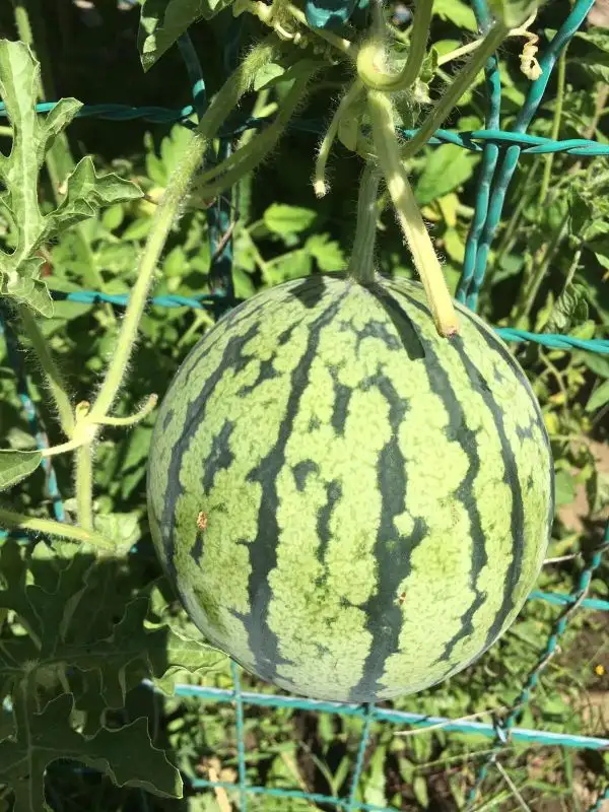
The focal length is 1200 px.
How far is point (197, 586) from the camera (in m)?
0.48
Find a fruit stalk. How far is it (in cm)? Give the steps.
Location: (409, 214)
Edge pixels: (370, 90), (450, 334)
Size in pixels = √((450 − 370)² + (334 − 90)²) = 257 px
Real size ≈ 8.9 cm
Depth = focal length × real size ÷ size in pixels = 1200 × 8.9 ÷ 257 = 41.6 cm
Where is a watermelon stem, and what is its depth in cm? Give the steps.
Location: (152, 258)
Edge pixels: (79, 522), (270, 35)
Size in pixels = √((270 − 79)² + (522 − 35)²) = 523 px
Real size ≈ 20.8 cm
Depth = focal length × real size ÷ size in pixels = 1200 × 20.8 ÷ 523 = 47.7 cm
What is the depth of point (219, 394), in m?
0.47
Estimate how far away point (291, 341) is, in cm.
46.0
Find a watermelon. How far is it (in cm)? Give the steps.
Location: (351, 487)
Edge pixels: (293, 283), (406, 691)
Size in pixels = √((406 − 293)² + (691 − 283)²) = 423 px
Real size ≈ 16.0 cm
Depth = focal length × real size ÷ size in pixels = 1200 × 16.0 ÷ 423 = 45.4 cm
